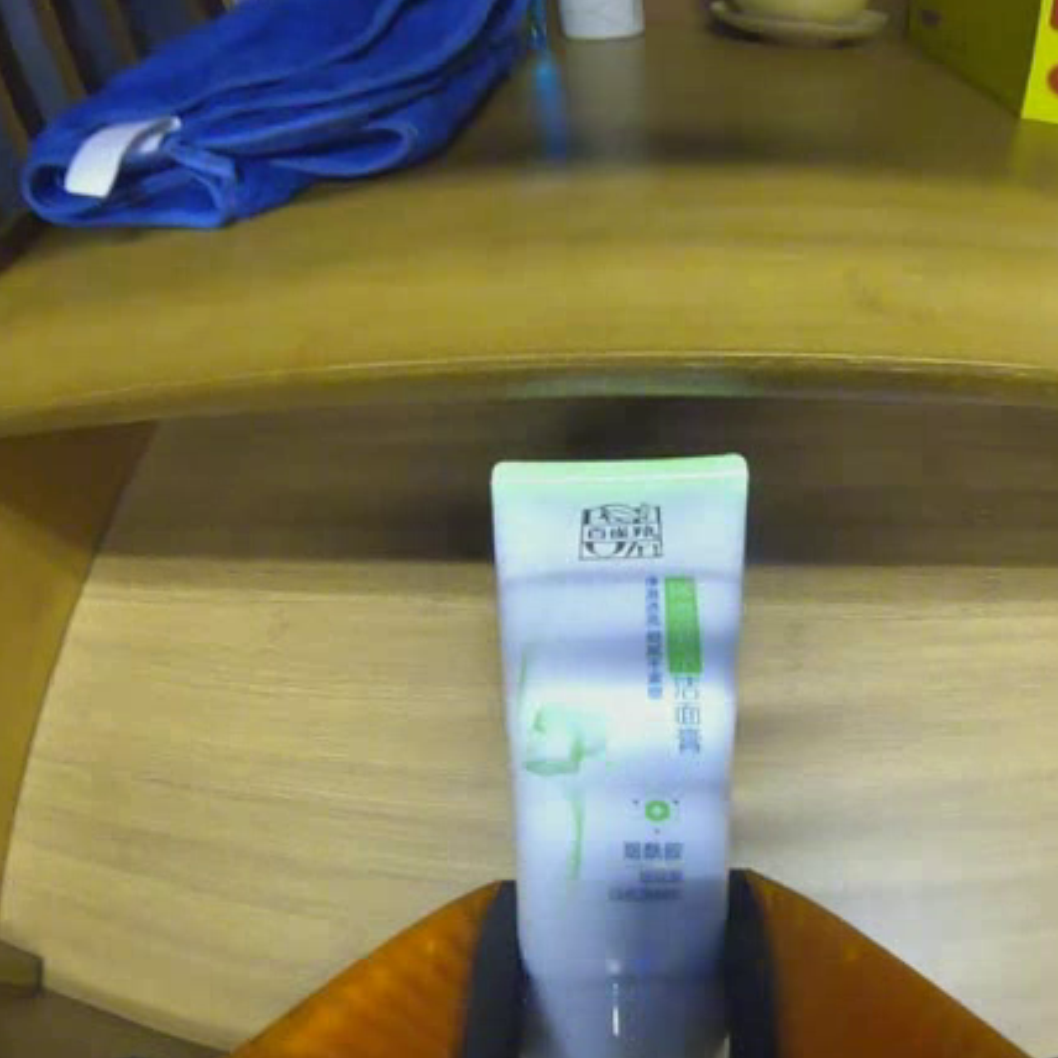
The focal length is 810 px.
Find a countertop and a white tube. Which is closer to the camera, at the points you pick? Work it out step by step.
Countertop: pixel (705, 273), depth ≈ 18.5 cm
White tube: pixel (616, 745), depth ≈ 12.1 cm
Depths: 12.1 < 18.5
Closer to the camera: white tube
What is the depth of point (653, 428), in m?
0.320
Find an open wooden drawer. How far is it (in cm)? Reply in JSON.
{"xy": [1002, 745], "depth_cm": 24.7}
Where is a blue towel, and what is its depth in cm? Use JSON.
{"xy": [285, 90], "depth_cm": 19.8}
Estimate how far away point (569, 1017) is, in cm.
11.1
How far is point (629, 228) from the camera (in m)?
0.200
